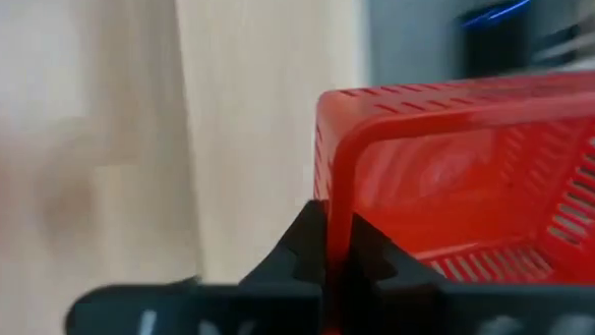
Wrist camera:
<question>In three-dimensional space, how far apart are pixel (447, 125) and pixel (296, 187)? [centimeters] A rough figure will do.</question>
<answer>That's roughly 40 centimeters.</answer>
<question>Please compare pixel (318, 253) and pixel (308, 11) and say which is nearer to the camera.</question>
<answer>I'd say pixel (318, 253).</answer>
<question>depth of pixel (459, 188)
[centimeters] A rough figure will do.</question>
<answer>Pixel (459, 188) sits about 16 centimeters away.</answer>
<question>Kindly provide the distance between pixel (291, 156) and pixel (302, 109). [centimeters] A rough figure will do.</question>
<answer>About 7 centimeters apart.</answer>
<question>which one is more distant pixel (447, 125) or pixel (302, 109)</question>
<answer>Pixel (302, 109) sits farther back.</answer>
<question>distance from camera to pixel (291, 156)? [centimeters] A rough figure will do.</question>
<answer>Somewhere near 46 centimeters.</answer>
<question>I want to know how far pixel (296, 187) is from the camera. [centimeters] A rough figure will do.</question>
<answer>Approximately 47 centimeters.</answer>
